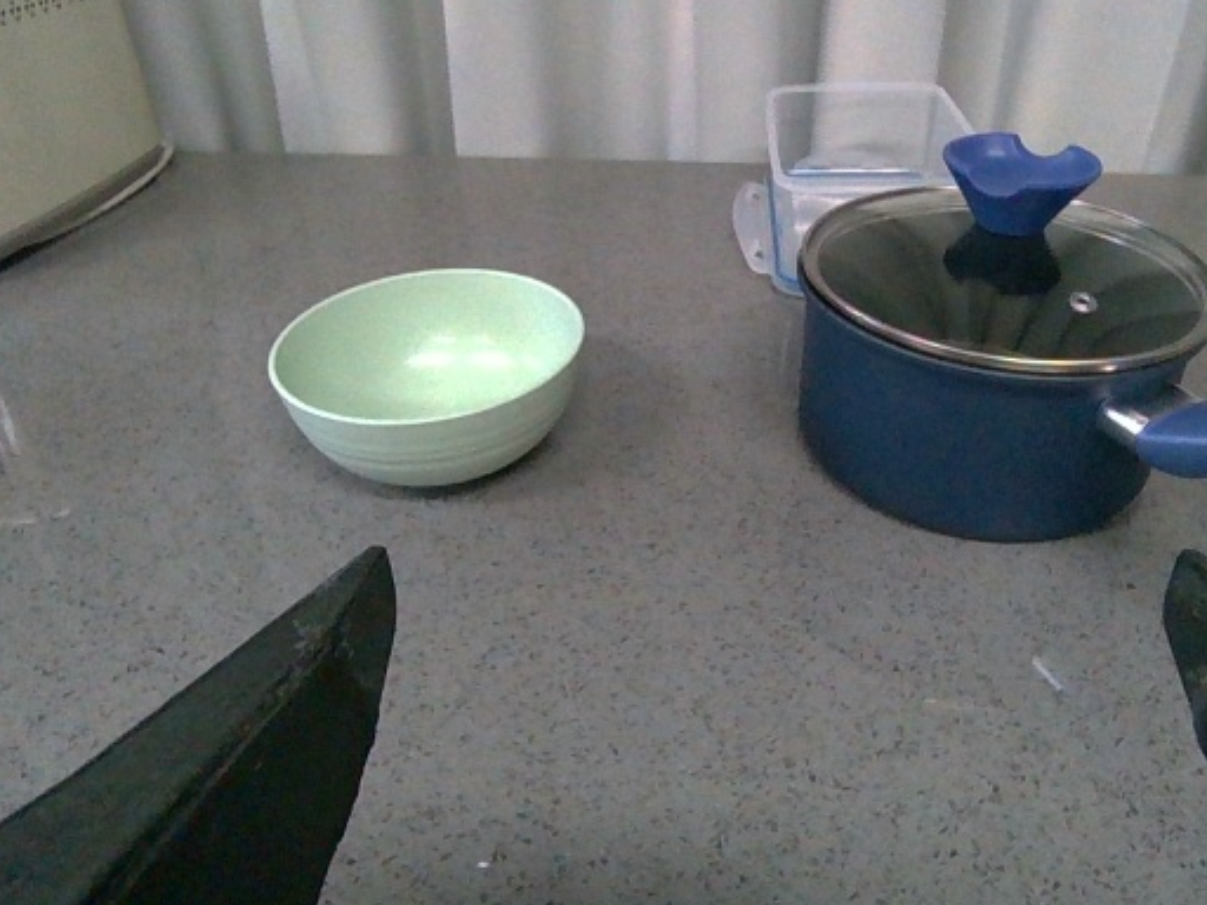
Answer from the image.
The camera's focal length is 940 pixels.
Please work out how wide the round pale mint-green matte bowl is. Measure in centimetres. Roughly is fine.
12

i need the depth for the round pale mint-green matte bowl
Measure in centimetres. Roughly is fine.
46

